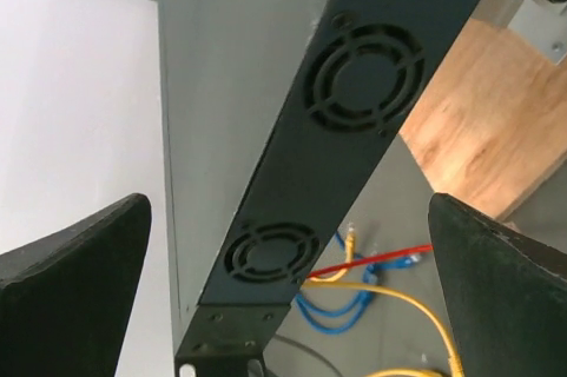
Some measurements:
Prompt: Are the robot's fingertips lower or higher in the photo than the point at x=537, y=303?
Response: higher

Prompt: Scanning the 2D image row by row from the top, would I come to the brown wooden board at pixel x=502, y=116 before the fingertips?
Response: yes

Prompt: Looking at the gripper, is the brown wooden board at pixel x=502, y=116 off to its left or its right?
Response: right

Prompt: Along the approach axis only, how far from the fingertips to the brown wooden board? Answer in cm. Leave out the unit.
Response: 20.9

